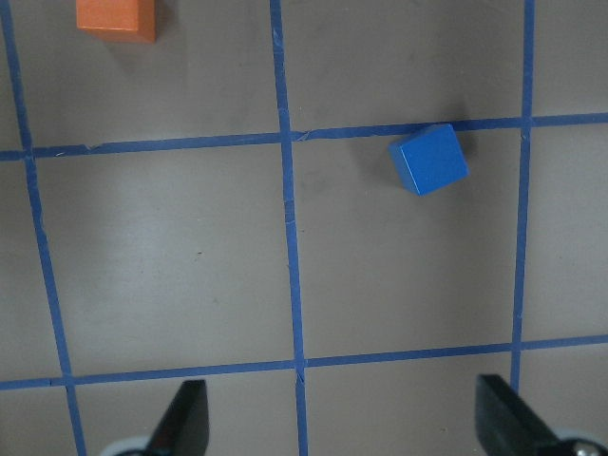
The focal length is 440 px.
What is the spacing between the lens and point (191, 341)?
0.463m

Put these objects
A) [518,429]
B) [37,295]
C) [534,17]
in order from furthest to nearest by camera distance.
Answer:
1. [37,295]
2. [534,17]
3. [518,429]

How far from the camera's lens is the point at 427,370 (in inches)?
18.98

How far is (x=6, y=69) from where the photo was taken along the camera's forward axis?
0.402 meters

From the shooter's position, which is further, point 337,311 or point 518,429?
point 337,311

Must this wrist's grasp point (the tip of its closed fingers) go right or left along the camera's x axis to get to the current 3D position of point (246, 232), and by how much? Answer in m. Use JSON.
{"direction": "left", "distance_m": 0.074}

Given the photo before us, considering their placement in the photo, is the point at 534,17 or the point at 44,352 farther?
the point at 44,352

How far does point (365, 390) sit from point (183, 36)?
0.406m

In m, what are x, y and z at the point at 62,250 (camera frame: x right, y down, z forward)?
(-0.247, 0.025, 0.437)

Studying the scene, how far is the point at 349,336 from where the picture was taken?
470mm

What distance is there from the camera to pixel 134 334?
459 mm

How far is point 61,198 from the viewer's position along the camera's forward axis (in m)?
0.427

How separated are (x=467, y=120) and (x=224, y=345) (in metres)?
0.338

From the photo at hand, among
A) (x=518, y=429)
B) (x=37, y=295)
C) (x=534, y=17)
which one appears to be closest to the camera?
(x=518, y=429)

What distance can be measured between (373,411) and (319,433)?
0.215 feet

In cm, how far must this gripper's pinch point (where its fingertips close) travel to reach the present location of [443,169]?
27.4

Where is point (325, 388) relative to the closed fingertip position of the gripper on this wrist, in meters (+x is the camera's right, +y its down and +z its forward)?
(0.006, 0.119, 0.321)

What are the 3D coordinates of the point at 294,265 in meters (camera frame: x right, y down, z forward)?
(-0.015, 0.042, 0.452)

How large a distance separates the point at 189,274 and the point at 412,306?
0.773 ft

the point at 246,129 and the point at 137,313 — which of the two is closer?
the point at 246,129

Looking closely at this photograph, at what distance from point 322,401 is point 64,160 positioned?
36.4 cm

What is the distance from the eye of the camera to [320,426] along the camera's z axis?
49.0cm

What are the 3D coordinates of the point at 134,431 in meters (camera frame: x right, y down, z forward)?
(-0.192, 0.227, 0.481)

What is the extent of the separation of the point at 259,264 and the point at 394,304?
0.148 metres

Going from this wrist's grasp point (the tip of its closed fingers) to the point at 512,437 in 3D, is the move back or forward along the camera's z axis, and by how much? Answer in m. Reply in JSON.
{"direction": "back", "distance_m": 0.041}

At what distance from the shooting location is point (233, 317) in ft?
1.509

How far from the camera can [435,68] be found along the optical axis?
0.419m
